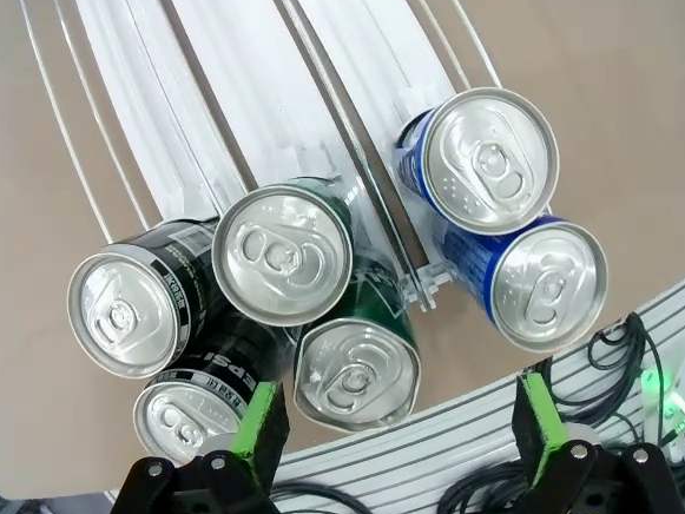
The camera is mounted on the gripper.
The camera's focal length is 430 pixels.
Find the true width of the green can at (356, 380). In meters, please.

around 0.042 meters

whats closer to the camera the blue can at (538, 277) or the rack at (294, 124)

the blue can

Report the point-to-point distance between the green can at (356, 380) and the blue can at (538, 277). In meters, please.

around 0.078 meters

